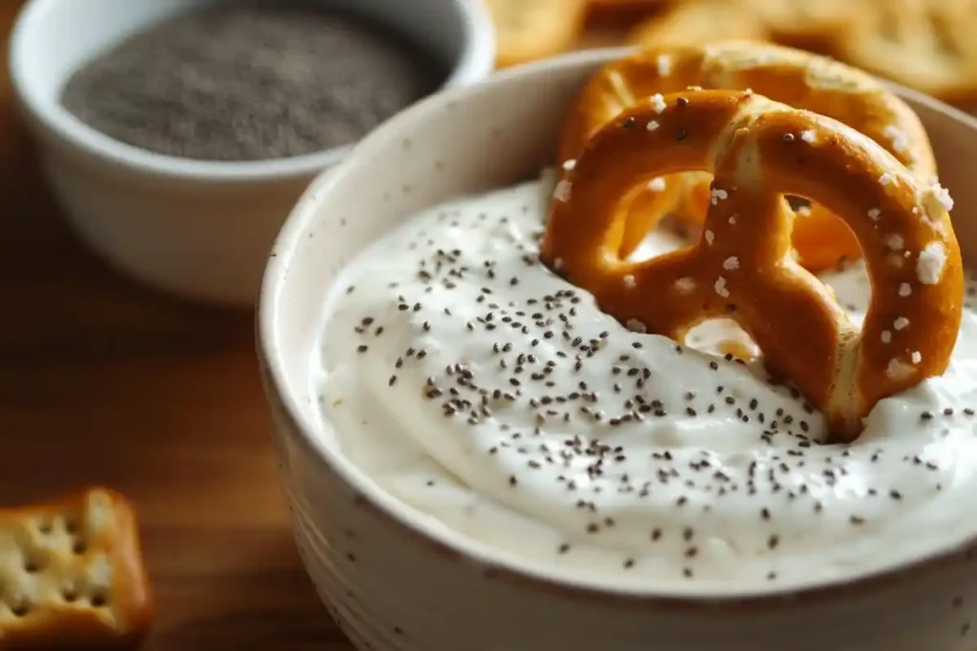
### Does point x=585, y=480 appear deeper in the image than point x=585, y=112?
Nope

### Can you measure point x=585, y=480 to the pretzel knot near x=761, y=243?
0.046 metres

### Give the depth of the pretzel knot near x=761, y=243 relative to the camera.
0.269 metres

